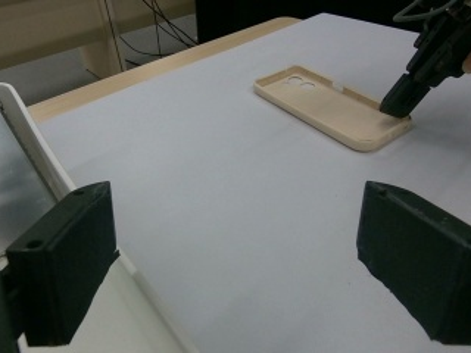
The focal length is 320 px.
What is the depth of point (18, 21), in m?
1.364
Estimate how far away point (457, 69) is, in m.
0.250
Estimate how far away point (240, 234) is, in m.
0.237
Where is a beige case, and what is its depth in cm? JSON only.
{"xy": [328, 108], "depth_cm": 35.8}
